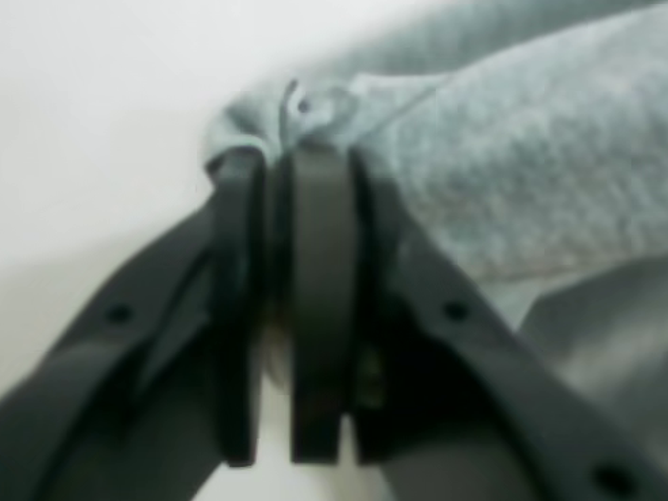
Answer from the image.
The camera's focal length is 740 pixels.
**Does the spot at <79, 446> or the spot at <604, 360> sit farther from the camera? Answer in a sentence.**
Of the pair the spot at <79, 446> and the spot at <604, 360>, the one farther out is the spot at <604, 360>.

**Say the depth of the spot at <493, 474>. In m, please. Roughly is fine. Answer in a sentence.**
From where the picture was taken, the spot at <493, 474> is about 0.07 meters away.

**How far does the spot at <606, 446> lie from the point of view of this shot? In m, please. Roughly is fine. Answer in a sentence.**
The depth of the spot at <606, 446> is 0.07 meters.

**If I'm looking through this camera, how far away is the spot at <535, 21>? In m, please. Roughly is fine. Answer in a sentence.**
In camera coordinates, the spot at <535, 21> has a depth of 0.20 meters.

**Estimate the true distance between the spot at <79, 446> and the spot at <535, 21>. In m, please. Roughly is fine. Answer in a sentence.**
The actual distance between the spot at <79, 446> and the spot at <535, 21> is close to 0.17 meters.

